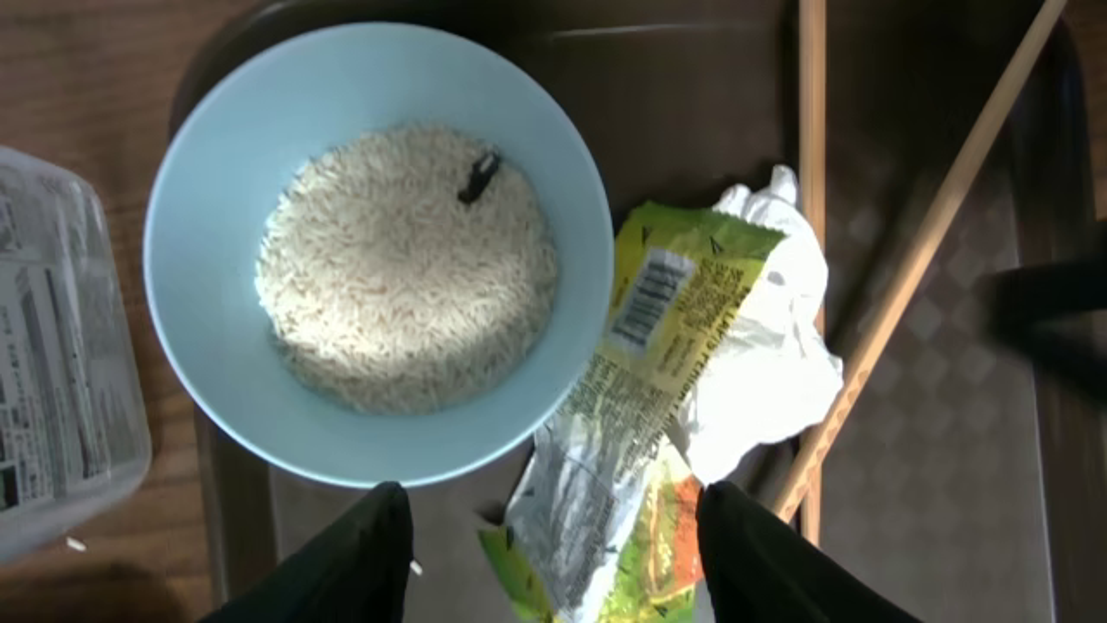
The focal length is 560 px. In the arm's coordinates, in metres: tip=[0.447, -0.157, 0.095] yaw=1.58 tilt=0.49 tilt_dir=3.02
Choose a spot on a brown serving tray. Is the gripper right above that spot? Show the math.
Brown serving tray: at (966, 494)
Going straight down, the gripper lands at: (539, 445)
Error right in the image ≈ 0.158 m
Error up in the image ≈ -0.028 m
Image right, in the arm's axes = (cos(yaw), sin(yaw)) = (cos(1.58), sin(1.58)) = (-0.009, 1.000)
Image up, in the arm's axes = (-sin(yaw), cos(yaw)) = (-1.000, -0.009)
Move = error right · image right + error up · image up = 0.158 · (-0.009, 1.000) + (-0.028) · (-1.000, -0.009) = (0.027, 0.158) m
Goal = tip + move = (0.447, -0.157) + (0.027, 0.158) = (0.474, 0.001) m
Distance to move = √(0.027² + 0.158²) = 0.160 m
Lined up (within 0.02 m)? 0.160 ≥ 0.02, so no
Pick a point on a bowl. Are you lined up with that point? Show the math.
Bowl: at (351, 78)
Going straight down, the gripper lands at: (539, 445)
Error right in the image ≈ -0.054 m
Error up in the image ≈ 0.102 m
Image right, in the arm's axes = (cos(yaw), sin(yaw)) = (cos(1.58), sin(1.58)) = (-0.009, 1.000)
Image up, in the arm's axes = (-sin(yaw), cos(yaw)) = (-1.000, -0.009)
Move = error right · image right + error up · image up = -0.054 · (-0.009, 1.000) + 0.102 · (-1.000, -0.009) = (-0.102, -0.055) m
Goal = tip + move = (0.447, -0.157) + (-0.102, -0.055) = (0.345, -0.212) m
Distance to move = √((-0.102)² + (-0.055)²) = 0.116 m
Lined up (within 0.02 m)? 0.116 ≥ 0.02, so no
